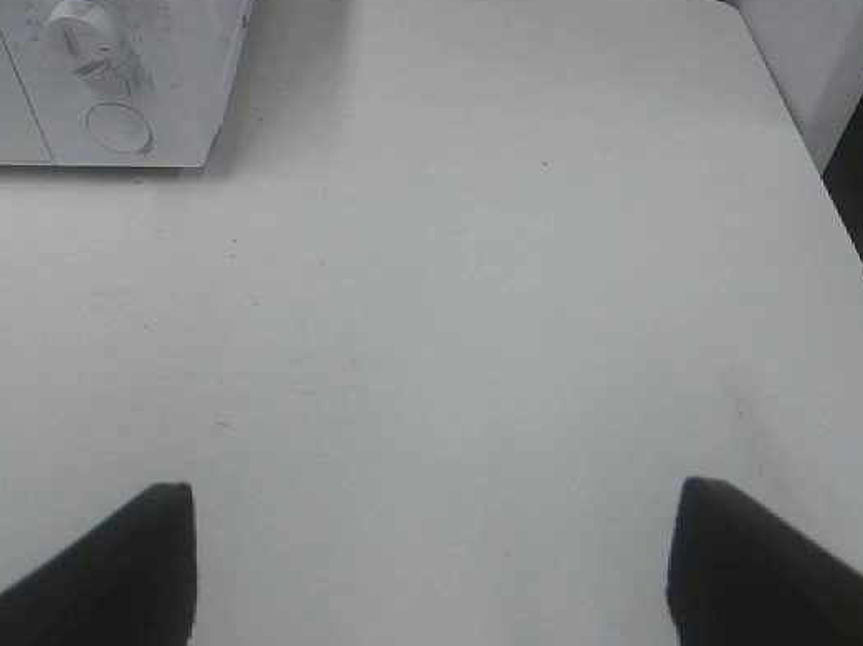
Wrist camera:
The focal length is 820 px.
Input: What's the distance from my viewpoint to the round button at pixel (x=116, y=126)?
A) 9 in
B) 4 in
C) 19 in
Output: C) 19 in
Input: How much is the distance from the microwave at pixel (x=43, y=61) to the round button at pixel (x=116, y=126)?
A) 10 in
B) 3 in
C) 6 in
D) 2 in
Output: D) 2 in
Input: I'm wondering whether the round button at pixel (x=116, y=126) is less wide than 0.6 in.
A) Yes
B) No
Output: B) No
